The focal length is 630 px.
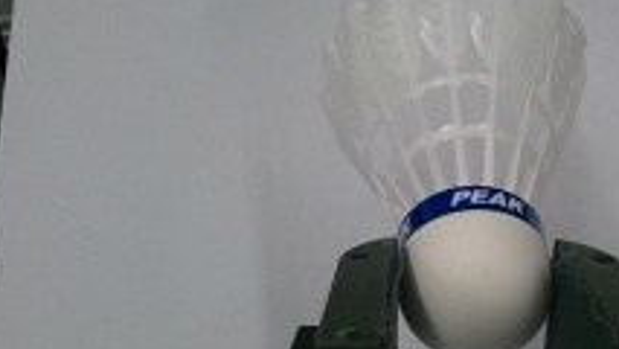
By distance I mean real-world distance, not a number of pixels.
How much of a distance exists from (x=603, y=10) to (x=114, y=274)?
0.675ft

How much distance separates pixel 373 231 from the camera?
0.198 m

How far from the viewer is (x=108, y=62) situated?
25.4 centimetres

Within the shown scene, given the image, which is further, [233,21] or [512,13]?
[233,21]

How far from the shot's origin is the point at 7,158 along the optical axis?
0.232 meters

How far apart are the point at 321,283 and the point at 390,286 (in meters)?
0.104

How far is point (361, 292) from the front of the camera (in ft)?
0.279

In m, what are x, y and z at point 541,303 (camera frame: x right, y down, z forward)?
(0.036, 0.020, 0.094)

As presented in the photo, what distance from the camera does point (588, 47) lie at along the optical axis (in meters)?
0.235

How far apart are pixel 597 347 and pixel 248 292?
130mm

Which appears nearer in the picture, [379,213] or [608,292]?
[608,292]

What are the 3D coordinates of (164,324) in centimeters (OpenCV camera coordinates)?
(-4.1, 4.4, 18.9)

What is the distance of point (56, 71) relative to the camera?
25.4 centimetres

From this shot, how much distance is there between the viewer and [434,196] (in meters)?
0.106

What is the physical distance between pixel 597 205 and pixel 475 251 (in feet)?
0.399

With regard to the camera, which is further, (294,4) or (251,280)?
(294,4)

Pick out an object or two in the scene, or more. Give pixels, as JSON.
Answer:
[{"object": "white shuttlecock", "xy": [463, 143]}]

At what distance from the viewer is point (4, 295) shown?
0.201 meters
